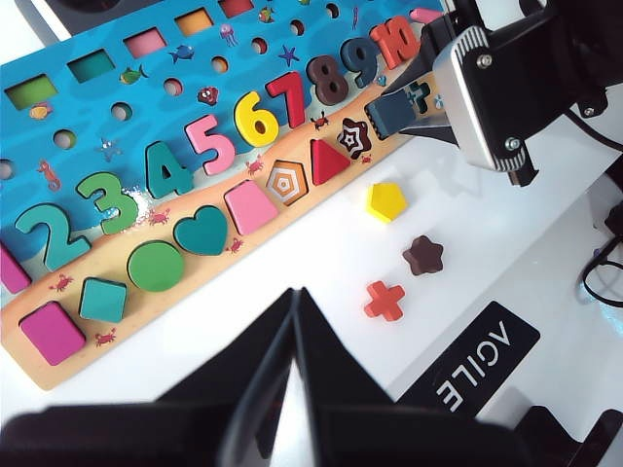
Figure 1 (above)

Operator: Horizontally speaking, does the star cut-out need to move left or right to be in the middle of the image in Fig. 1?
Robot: Left
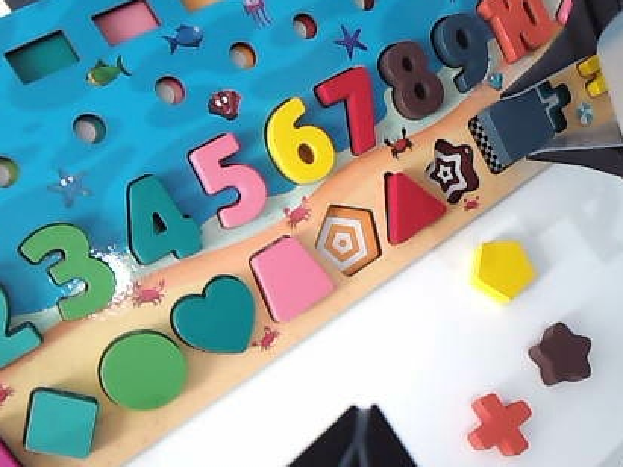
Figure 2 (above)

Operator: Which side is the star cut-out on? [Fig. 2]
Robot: Right
